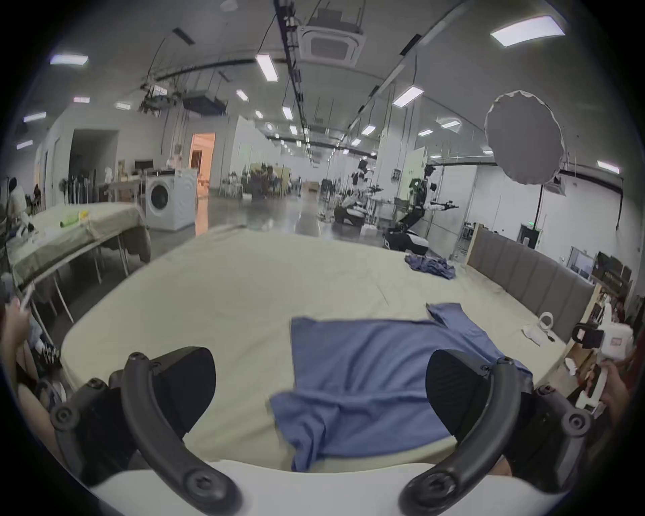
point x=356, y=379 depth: 31 centimetres
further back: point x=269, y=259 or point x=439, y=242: point x=439, y=242
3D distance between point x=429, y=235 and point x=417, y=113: 502 centimetres
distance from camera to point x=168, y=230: 205 centimetres
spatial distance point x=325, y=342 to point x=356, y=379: 11 centimetres
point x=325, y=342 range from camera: 40 centimetres
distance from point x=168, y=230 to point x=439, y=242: 449 centimetres
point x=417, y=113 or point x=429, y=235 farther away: point x=417, y=113
